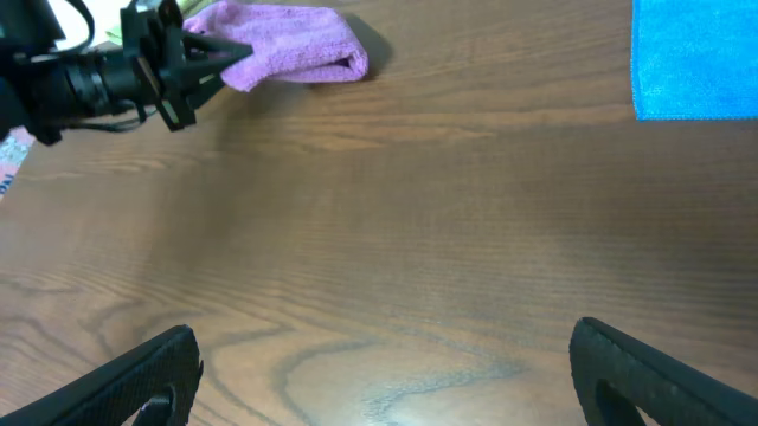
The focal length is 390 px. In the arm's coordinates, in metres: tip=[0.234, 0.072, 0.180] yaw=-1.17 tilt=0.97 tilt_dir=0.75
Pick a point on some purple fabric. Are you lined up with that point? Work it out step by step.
Purple fabric: pixel (309, 51)
Spot straight below the gripper: (505, 382)
Offset right in the picture: about -0.129 m
Offset up in the picture: about 0.289 m
Picture right, in the arm's axes = (cos(yaw), sin(yaw)) = (cos(-1.17), sin(-1.17)) = (0.390, -0.921)
Picture up, in the arm's axes = (-sin(yaw), cos(yaw)) = (0.921, 0.390)
Move = offset right * picture right + offset up * picture up = -0.129 * (0.390, -0.921) + 0.289 * (0.921, 0.390) = (0.216, 0.232) m
Target = tip + move = (0.234, 0.072) + (0.216, 0.232) = (0.450, 0.304) m
Length of the move = sqrt(0.216^2 + 0.232^2) = 0.317 m
Lined up (within 0.02 m)? 0.317 >= 0.02, so no
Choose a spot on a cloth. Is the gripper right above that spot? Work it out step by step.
Cloth: pixel (693, 36)
Spot straight below the gripper: (505, 382)
Offset right in the picture: about 0.163 m
Offset up in the picture: about 0.224 m
Picture right, in the arm's axes = (cos(yaw), sin(yaw)) = (cos(-1.17), sin(-1.17)) = (0.390, -0.921)
Picture up, in the arm's axes = (-sin(yaw), cos(yaw)) = (0.921, 0.390)
Move = offset right * picture right + offset up * picture up = 0.163 * (0.390, -0.921) + 0.224 * (0.921, 0.390) = (0.270, -0.063) m
Target = tip + move = (0.234, 0.072) + (0.270, -0.063) = (0.504, 0.009) m
Length of the move = sqrt(0.270^2 + (-0.063)^2) = 0.277 m
Lined up (within 0.02 m)? 0.277 >= 0.02, so no
